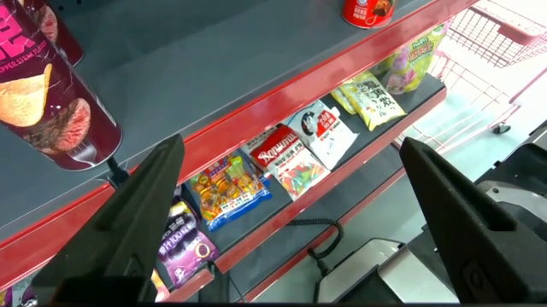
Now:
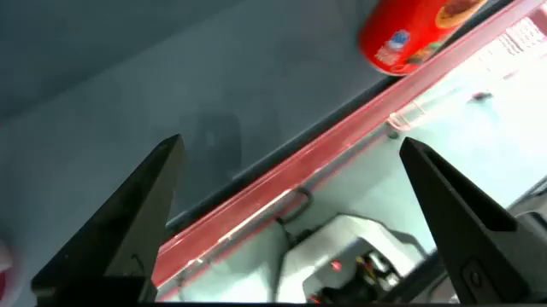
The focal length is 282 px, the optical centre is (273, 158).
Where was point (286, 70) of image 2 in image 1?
[293, 30]
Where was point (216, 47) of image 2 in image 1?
[246, 23]
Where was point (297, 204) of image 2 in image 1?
[329, 236]
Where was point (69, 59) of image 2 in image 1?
[155, 35]
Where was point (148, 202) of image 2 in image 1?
on the gripper
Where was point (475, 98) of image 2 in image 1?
[494, 132]
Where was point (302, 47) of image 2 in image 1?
[303, 19]
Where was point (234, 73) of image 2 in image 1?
[259, 34]
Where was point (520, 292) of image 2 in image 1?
on the gripper
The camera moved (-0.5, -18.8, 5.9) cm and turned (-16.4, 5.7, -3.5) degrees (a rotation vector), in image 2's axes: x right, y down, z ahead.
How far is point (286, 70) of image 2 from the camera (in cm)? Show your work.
In image 1: (293, 30)
Lens distortion: small
Without the rotation = (293, 30) rotated by (16.4, -5.7, 3.5) degrees = (278, -84)
Disparity in y = -84 - 70 = -154 px
Pixels from centre = -84 - 158 = -242 px
Depth = (focal length * move down - pixels from centre * move ahead) / disparity = (282 * (-18.8) - (-242) * 5.9) / (-154) = (-5301.6 - (-1427.8)) / (-154) = -3873.8 / (-154) = 25.2 cm
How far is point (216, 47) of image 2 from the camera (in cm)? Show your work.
In image 1: (246, 23)
Lens distortion: small
Without the rotation = (246, 23) rotated by (16.4, -5.7, 3.5) degrees = (221, -102)
Disparity in y = -102 - 47 = -149 px
Pixels from centre = -102 - 158 = -260 px
Depth = (focal length * move down - pixels from centre * move ahead) / disparity = (282 * (-18.8) - (-260) * 5.9) / (-149) = (-5301.6 - (-1534)) / (-149) = -3767.6 / (-149) = 25.3 cm
